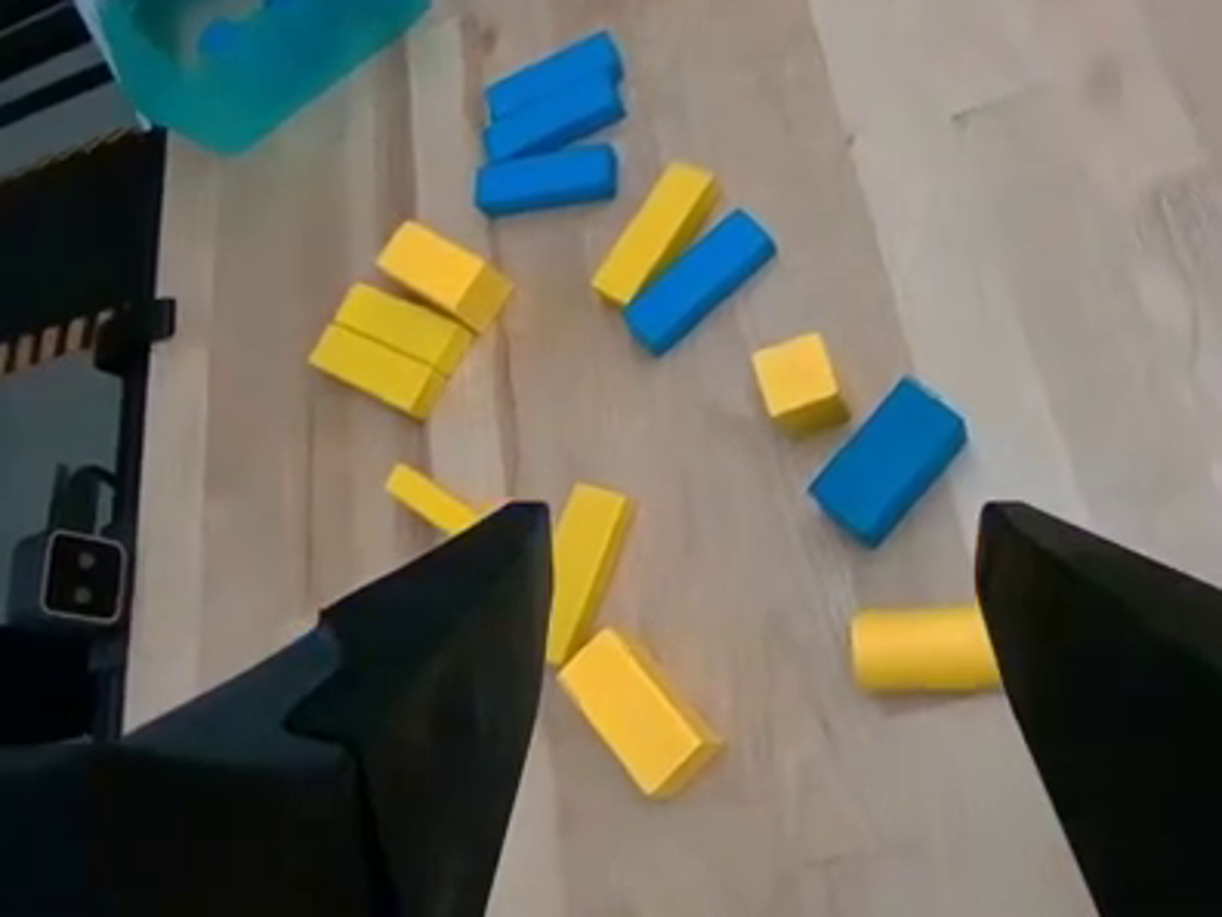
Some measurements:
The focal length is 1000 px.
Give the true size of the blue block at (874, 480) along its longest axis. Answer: approximately 6.1 centimetres
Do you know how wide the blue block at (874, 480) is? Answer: approximately 3.5 centimetres
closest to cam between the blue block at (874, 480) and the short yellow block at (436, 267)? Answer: the blue block
